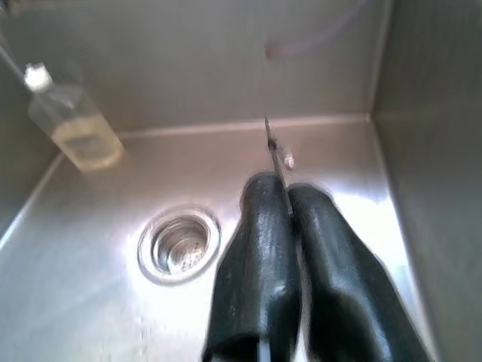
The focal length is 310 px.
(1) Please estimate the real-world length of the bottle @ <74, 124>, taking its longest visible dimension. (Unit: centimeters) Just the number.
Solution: 16.6
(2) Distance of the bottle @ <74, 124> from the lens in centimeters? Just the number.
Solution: 42.0
